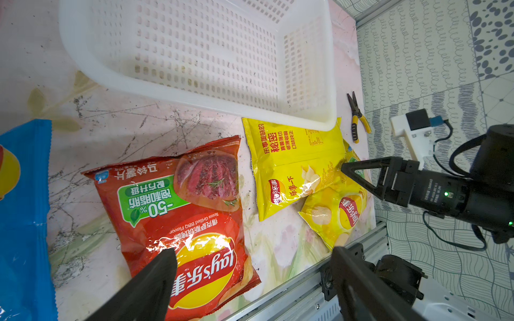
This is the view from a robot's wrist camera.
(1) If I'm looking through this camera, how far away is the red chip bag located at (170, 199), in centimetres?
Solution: 18.8 centimetres.
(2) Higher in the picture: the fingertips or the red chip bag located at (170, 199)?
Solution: The red chip bag located at (170, 199).
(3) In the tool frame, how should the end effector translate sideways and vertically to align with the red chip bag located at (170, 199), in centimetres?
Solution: Left 8.8 centimetres, down 3.4 centimetres.
